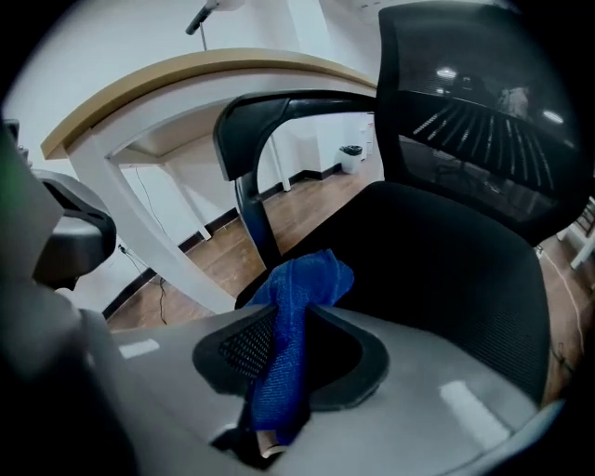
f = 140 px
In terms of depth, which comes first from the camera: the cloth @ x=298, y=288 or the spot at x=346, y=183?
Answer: the cloth @ x=298, y=288
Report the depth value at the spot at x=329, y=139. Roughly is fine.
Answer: ~132 cm
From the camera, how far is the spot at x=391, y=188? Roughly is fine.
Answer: ~31 cm
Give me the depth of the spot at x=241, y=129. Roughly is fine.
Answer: ~11 cm
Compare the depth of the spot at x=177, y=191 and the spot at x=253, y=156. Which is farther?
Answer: the spot at x=177, y=191
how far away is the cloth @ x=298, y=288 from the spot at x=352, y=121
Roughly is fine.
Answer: ~207 cm
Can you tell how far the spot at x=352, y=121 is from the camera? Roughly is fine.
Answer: ~139 cm
